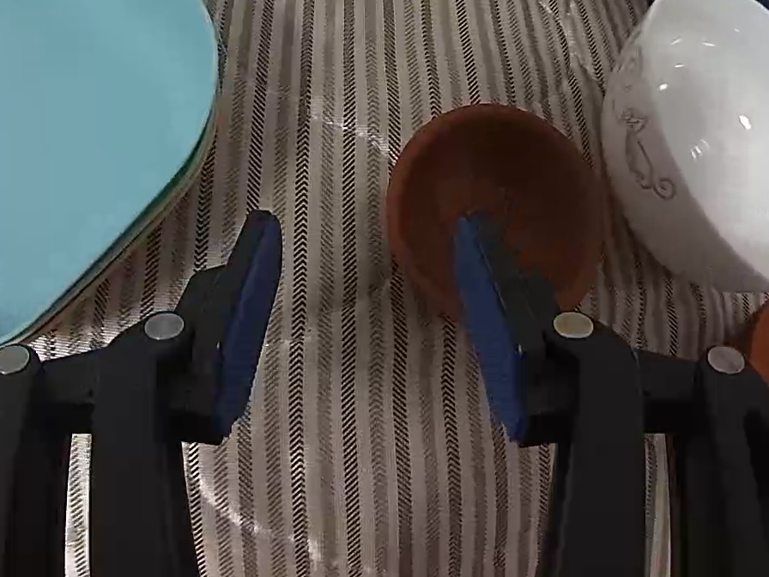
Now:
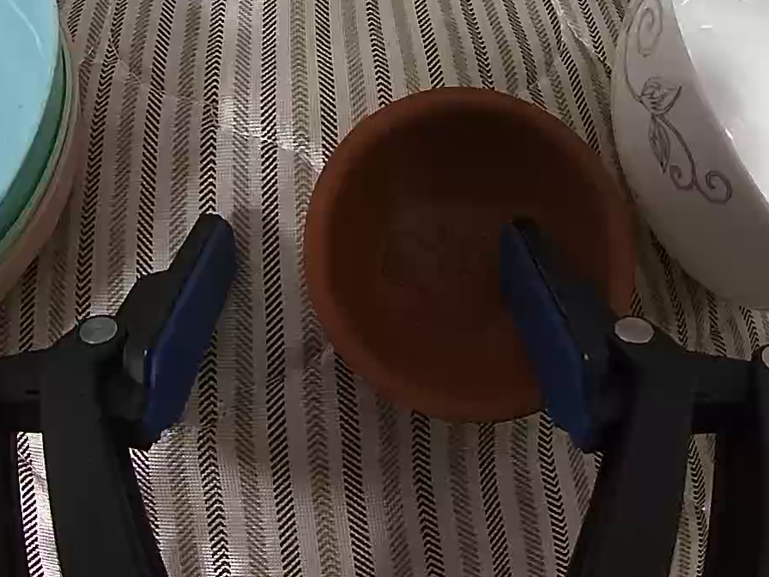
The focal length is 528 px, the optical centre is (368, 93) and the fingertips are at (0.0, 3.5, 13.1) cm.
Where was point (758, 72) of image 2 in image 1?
[723, 104]
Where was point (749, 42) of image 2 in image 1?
[718, 81]
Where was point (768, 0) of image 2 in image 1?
[737, 50]
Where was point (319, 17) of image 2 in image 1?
[386, 35]
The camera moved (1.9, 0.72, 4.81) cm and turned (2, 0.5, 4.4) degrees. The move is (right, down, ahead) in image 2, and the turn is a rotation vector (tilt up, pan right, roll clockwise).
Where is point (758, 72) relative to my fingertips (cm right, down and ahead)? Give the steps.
Same point in image 1: (723, 104)
Lens distortion: too large to triangulate
Depth ≈ 14.5 cm
Right of the camera ≈ 13.4 cm
Down from the camera ≈ -0.7 cm
Offset = (right, down, depth) − fingertips = (13.4, -0.7, 14.5) − (0.0, 3.5, 13.1) = (13.4, -4.2, 1.4) cm
If I closed now, would that point be between the fingertips? no
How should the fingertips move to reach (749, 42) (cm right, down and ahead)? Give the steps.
Same point in image 1: (718, 81)
Lens distortion: too large to triangulate
Depth ≈ 14.5 cm
Right of the camera ≈ 13.0 cm
Down from the camera ≈ -1.7 cm
Offset = (right, down, depth) − fingertips = (13.0, -1.7, 14.5) − (0.0, 3.5, 13.1) = (13.0, -5.2, 1.4) cm
If I closed now, would that point be between the fingertips? no
